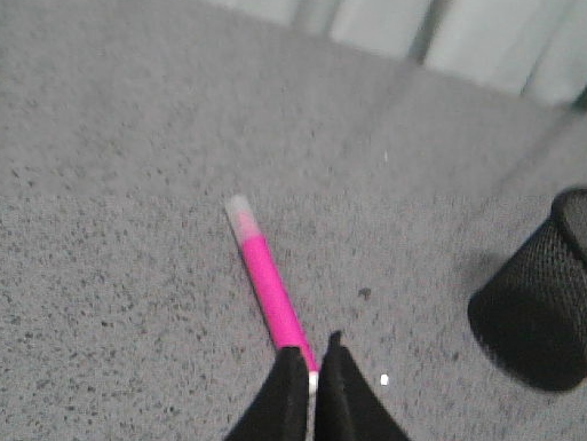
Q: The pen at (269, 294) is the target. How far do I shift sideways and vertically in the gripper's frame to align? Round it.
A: left: 1 inch, down: 3 inches
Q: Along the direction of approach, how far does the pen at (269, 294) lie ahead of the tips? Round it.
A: roughly 7 inches
